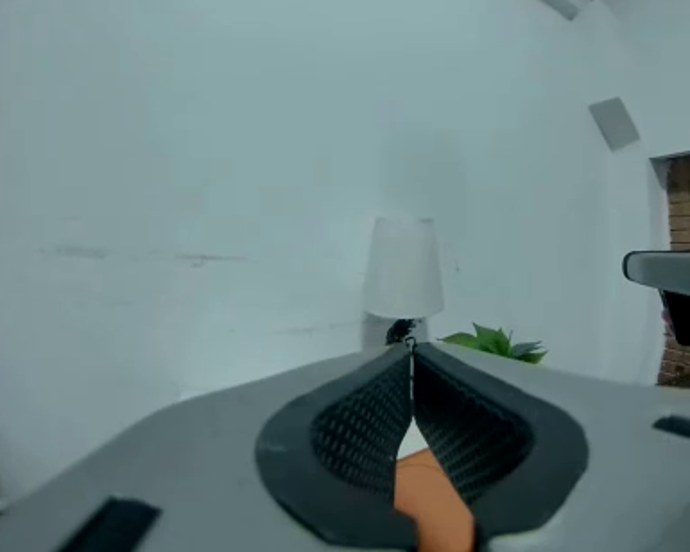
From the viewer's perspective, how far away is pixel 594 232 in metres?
0.750

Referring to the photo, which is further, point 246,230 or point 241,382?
point 241,382

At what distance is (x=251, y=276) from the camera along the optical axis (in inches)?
22.54

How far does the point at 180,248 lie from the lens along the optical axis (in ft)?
1.764

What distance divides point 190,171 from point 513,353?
0.704 metres

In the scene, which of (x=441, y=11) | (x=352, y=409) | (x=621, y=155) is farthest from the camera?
(x=621, y=155)

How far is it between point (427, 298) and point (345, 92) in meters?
0.489

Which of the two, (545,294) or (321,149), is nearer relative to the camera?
(321,149)

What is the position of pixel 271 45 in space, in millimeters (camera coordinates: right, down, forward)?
(-197, -506, 483)

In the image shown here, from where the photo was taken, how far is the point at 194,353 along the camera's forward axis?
57.9cm

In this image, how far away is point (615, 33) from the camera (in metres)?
0.466

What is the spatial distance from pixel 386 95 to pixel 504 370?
0.656 meters

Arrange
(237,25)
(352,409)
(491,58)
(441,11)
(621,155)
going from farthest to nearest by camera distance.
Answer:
(621,155)
(491,58)
(441,11)
(237,25)
(352,409)

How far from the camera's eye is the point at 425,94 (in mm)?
561

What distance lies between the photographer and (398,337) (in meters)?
0.533

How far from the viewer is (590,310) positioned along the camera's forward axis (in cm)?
80.2

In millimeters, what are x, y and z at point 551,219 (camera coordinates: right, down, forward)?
(656, -157, 696)

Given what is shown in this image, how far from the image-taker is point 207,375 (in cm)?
59.0

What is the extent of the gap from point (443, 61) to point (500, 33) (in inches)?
12.52

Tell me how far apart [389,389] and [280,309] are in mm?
518

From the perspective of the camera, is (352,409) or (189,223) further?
(189,223)

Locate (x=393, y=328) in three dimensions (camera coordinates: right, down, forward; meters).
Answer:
(0.091, 0.105, 0.530)

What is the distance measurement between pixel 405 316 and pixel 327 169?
0.346 meters
